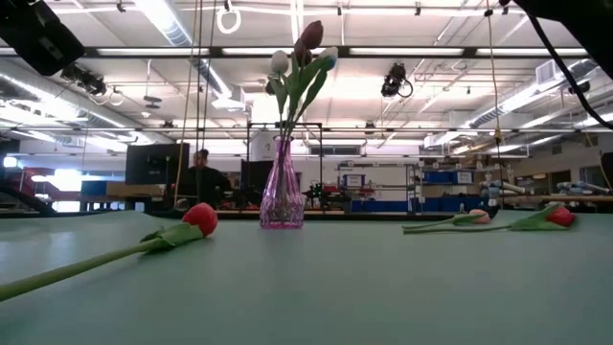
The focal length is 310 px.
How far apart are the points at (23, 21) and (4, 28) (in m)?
0.024
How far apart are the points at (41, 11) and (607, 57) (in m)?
0.633
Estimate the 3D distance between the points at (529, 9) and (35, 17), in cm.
53.5
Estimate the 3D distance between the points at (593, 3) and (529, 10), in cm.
5.6
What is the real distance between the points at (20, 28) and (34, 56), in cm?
9.3
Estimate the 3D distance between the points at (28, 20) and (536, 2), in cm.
54.5
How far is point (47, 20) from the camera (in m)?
0.351
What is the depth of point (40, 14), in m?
0.343
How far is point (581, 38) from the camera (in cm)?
35.3
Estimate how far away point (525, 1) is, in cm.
35.5
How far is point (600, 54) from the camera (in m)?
0.353
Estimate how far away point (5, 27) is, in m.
0.327
